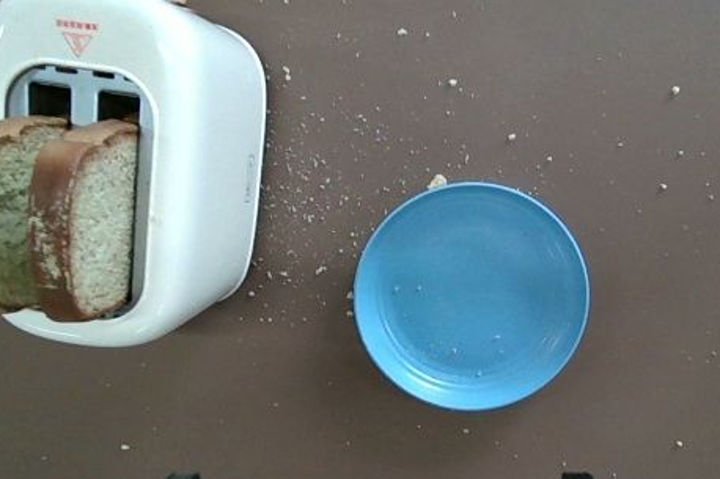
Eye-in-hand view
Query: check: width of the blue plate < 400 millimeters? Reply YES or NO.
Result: YES
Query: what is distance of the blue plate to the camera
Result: 530 millimeters
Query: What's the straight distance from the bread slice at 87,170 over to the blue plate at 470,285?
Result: 315 millimeters
